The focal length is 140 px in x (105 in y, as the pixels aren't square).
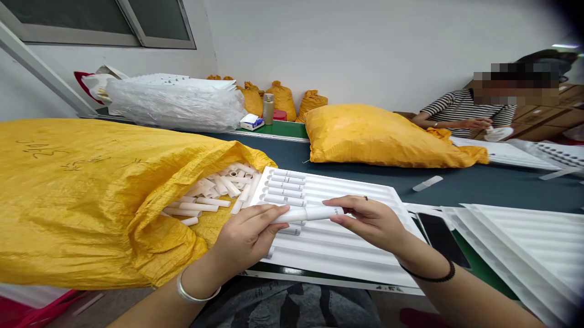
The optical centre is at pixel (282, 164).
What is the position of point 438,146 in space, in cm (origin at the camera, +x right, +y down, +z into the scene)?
(61.2, -9.6, 56.4)

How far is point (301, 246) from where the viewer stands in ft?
1.01

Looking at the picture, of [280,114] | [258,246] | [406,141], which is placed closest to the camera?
[258,246]

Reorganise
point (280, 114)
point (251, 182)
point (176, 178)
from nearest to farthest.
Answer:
point (176, 178), point (251, 182), point (280, 114)

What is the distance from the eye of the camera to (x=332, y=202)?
0.21 meters

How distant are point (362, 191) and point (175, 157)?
22.36 inches

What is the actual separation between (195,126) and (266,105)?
0.39m

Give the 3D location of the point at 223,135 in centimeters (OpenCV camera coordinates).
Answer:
(-32.6, -21.3, 78.4)

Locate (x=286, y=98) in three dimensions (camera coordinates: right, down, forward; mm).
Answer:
(53, -1219, 1964)

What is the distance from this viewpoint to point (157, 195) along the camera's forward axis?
0.28 metres

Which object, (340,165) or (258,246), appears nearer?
(258,246)

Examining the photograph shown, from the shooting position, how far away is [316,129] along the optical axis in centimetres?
63.7

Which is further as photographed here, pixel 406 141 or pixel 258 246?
pixel 406 141

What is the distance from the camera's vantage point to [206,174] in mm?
411

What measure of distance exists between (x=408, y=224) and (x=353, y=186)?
0.18 meters

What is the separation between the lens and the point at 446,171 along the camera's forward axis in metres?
0.68

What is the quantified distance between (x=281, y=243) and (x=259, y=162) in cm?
29.4

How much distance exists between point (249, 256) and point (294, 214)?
0.08m

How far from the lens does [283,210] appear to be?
19.7 centimetres

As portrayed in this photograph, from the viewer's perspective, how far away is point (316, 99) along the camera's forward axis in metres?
2.04

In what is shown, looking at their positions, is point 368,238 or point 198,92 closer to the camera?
point 368,238

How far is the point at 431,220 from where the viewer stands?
44.6 cm

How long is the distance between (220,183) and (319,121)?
54.0 centimetres
